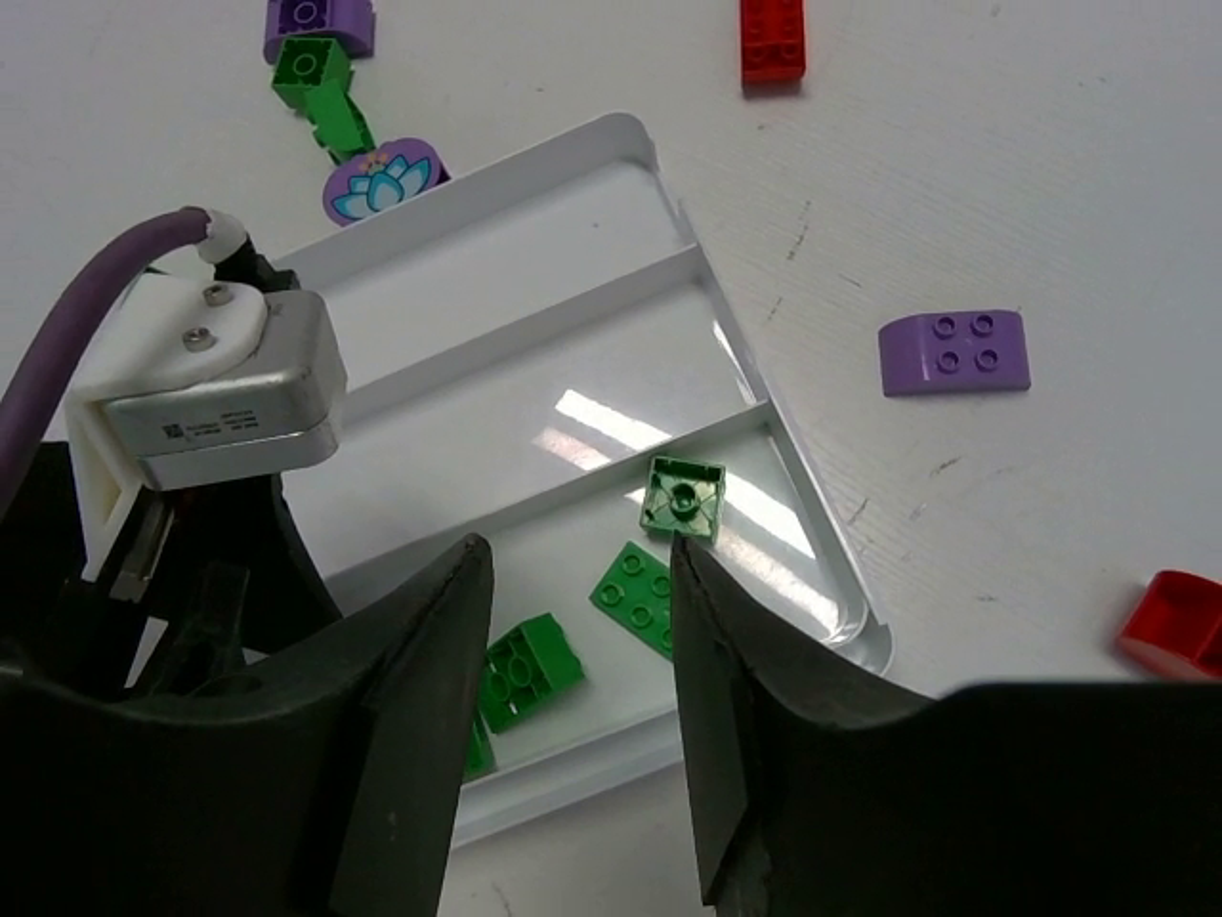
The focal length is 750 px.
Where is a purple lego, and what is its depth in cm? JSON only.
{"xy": [940, 352], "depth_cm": 32.5}
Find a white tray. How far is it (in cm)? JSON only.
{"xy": [541, 339], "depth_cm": 36.9}
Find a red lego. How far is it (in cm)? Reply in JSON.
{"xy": [1173, 631], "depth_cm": 27.7}
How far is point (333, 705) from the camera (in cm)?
6.8
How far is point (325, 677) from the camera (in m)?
0.079
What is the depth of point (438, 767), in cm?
10.6
